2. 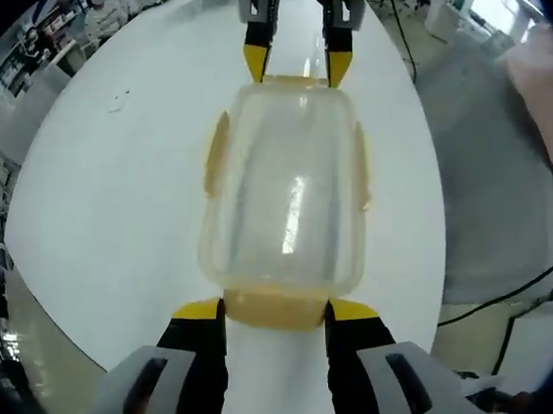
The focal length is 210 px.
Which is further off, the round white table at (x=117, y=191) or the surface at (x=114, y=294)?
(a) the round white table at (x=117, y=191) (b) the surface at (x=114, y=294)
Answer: (a) the round white table at (x=117, y=191)
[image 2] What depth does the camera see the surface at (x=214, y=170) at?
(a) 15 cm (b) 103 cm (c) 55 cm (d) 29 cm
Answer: (a) 15 cm
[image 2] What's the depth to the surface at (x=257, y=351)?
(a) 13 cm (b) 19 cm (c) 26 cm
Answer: (b) 19 cm
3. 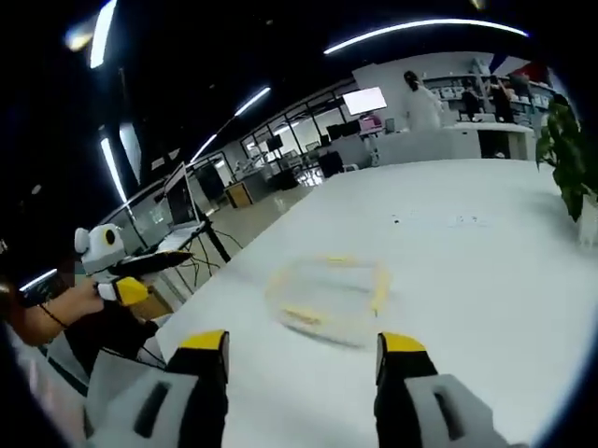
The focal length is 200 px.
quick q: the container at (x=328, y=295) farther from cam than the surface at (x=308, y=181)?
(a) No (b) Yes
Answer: (a) No
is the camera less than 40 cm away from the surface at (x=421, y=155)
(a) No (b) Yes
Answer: (a) No
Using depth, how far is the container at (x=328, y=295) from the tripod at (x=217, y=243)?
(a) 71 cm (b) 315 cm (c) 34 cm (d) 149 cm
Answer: (a) 71 cm
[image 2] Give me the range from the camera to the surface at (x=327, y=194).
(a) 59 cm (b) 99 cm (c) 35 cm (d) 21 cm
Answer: (d) 21 cm
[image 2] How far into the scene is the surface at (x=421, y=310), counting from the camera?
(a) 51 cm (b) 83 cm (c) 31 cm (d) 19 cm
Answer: (d) 19 cm
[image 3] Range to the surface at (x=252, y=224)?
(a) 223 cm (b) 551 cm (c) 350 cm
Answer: (c) 350 cm
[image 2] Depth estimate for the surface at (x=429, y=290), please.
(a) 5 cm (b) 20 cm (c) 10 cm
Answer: (b) 20 cm
